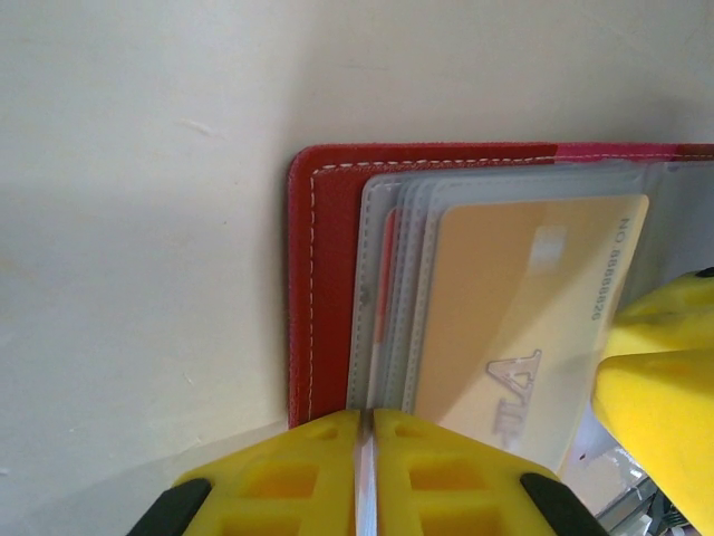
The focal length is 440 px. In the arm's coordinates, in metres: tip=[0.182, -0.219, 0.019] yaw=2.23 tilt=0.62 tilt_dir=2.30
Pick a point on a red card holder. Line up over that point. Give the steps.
Red card holder: pixel (324, 290)
Spot straight below the gripper: (350, 415)
Offset right in the picture ≈ -0.007 m
Offset up in the picture ≈ 0.036 m
Picture right, in the arm's axes = (cos(yaw), sin(yaw)) = (cos(2.23), sin(2.23)) = (-0.612, 0.790)
Picture up, in the arm's axes = (-sin(yaw), cos(yaw)) = (-0.790, -0.612)
Move = offset right * picture right + offset up * picture up = -0.007 * (-0.612, 0.790) + 0.036 * (-0.790, -0.612) = (-0.024, -0.028) m
Goal = tip + move = (0.182, -0.219) + (-0.024, -0.028) = (0.158, -0.247) m
Distance to move = sqrt((-0.024)^2 + (-0.028)^2) = 0.037 m
Lined up already (within 0.02 m)? 0.037 >= 0.02, so no
